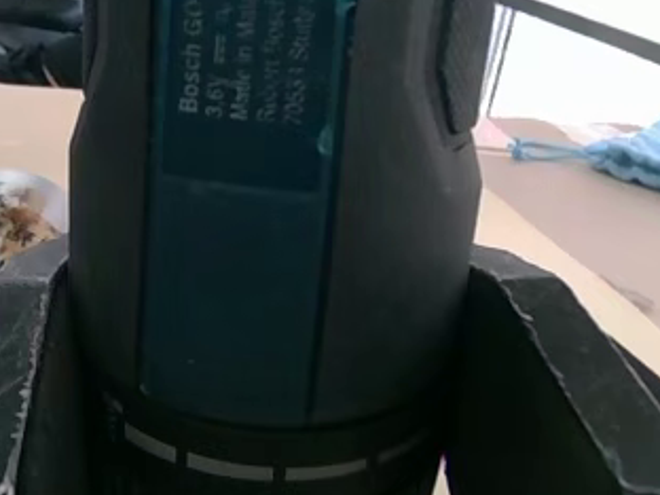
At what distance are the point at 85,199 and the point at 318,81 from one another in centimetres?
2.4

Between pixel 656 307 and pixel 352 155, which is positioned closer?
pixel 352 155

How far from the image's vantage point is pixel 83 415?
0.082 metres

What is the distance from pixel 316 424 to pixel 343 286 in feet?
0.044

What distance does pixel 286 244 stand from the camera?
0.220 ft

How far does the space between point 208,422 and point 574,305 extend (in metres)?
0.033

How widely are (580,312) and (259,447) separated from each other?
0.030 metres

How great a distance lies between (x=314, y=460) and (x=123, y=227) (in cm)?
2.6

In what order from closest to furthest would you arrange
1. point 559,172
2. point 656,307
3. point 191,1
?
point 191,1 < point 656,307 < point 559,172

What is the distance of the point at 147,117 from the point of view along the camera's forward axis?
0.065 meters

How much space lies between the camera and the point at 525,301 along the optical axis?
7.7 cm

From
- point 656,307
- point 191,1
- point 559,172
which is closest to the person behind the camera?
point 191,1

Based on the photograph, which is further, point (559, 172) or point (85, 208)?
point (559, 172)

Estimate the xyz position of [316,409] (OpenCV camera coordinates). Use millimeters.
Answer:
(-1, 14, 74)

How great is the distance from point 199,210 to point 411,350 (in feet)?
0.075

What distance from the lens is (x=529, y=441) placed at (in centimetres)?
7.2

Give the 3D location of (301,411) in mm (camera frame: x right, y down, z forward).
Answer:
(-3, 14, 74)

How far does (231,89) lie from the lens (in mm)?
63

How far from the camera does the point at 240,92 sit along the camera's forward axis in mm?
63

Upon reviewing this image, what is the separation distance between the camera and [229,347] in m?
0.071

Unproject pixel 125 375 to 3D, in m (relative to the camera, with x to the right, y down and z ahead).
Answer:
(-0.019, 0.012, 0.076)

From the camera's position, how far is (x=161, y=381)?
0.074m

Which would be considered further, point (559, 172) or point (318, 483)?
point (559, 172)
